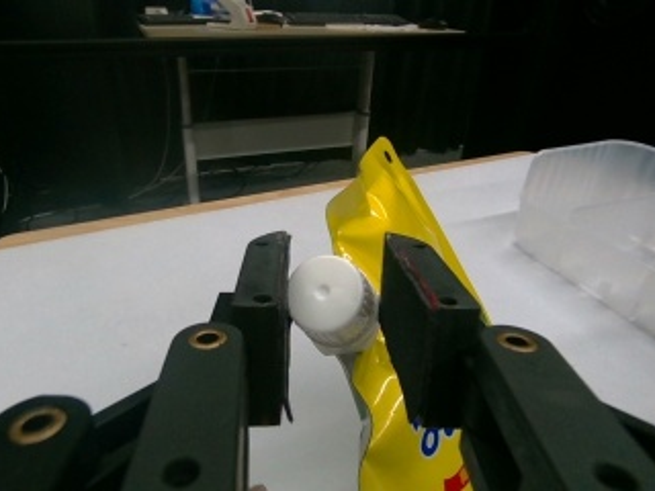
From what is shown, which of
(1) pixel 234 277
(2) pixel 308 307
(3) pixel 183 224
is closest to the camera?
(2) pixel 308 307

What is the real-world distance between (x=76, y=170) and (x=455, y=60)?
169.8cm

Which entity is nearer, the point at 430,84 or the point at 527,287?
the point at 527,287

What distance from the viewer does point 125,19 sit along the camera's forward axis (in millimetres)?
1350

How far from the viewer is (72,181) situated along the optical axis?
162.7 centimetres

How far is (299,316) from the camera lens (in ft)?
0.323

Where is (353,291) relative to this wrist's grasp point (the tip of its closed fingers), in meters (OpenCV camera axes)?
(0.005, 0.003, -0.015)

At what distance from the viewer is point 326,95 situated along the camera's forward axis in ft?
6.072

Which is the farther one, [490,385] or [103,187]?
[103,187]

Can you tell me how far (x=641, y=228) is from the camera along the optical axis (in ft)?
1.536

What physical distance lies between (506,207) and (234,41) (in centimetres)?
86.0

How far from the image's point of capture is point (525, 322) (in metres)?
0.361

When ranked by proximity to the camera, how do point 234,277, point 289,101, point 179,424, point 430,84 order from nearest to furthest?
point 179,424 → point 234,277 → point 289,101 → point 430,84

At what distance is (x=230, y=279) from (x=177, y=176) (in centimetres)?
154.9

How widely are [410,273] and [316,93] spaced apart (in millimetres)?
1856

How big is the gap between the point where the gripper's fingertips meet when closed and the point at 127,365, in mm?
238

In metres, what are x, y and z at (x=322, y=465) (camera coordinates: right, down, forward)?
(-0.003, 0.121, 0.245)

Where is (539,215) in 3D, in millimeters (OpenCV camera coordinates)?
(195, -28, 427)

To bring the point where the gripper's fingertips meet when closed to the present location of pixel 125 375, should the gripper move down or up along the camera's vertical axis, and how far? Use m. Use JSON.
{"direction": "down", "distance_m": 0.079}

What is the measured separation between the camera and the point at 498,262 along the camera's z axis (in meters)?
0.435

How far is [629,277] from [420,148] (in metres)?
1.913

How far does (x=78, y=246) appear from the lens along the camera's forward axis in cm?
41.0

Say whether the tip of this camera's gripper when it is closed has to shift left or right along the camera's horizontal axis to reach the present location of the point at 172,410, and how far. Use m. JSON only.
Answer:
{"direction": "left", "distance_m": 0.019}

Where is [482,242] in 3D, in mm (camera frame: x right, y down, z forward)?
(156, -3, 465)

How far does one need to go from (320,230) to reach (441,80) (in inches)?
72.96

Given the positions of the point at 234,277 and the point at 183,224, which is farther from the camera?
the point at 183,224

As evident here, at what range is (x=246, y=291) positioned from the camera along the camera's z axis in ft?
0.258
